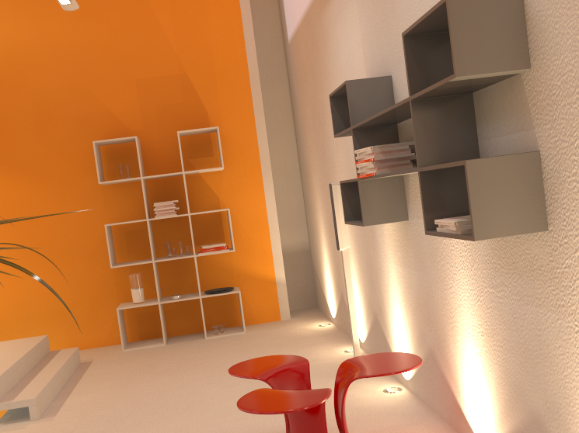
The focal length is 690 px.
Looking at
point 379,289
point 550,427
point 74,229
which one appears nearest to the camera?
point 550,427

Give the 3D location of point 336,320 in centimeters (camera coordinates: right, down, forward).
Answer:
(43, 97, 641)

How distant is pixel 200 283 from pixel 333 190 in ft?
9.25

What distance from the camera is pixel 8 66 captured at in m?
6.66

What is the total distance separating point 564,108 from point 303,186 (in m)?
5.27

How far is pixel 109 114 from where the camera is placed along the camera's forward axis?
6.79m

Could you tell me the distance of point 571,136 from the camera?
2.07 meters

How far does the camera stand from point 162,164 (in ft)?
22.5

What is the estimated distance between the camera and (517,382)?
2654 mm

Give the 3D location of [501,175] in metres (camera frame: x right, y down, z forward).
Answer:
(0.68, -0.13, 2.25)

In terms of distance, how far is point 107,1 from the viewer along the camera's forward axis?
6774 millimetres

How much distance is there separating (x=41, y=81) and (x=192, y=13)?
1.62m

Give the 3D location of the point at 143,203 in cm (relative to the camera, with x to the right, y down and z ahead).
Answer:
(-146, -13, 685)

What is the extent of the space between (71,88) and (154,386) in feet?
10.6

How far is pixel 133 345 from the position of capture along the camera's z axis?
661 centimetres

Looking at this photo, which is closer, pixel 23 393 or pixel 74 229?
pixel 23 393

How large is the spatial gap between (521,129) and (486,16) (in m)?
0.40

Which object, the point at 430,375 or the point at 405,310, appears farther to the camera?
the point at 405,310

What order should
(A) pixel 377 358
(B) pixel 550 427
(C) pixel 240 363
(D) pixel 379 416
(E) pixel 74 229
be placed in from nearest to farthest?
(B) pixel 550 427
(A) pixel 377 358
(C) pixel 240 363
(D) pixel 379 416
(E) pixel 74 229

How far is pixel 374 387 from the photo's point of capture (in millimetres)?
4343

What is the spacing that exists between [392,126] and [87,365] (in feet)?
12.3

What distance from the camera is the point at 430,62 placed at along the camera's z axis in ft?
8.86

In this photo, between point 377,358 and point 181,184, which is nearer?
point 377,358
